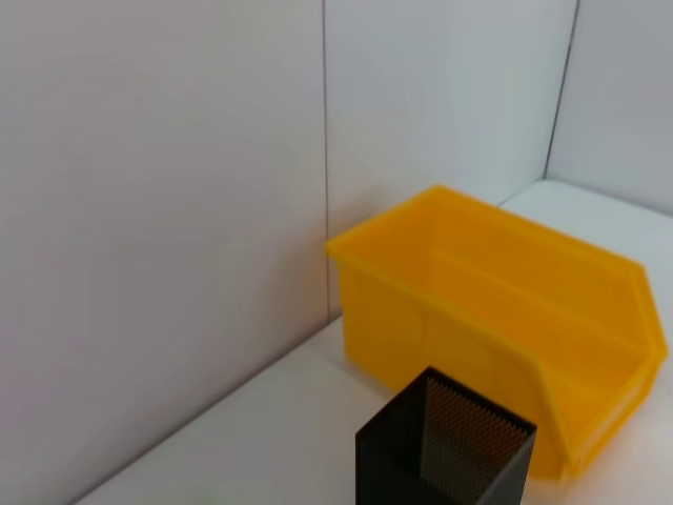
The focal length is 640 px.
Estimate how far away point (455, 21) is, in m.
0.57
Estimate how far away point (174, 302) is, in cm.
44.9
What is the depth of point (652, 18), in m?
0.68
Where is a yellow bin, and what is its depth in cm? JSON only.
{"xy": [459, 286], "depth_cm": 57.1}
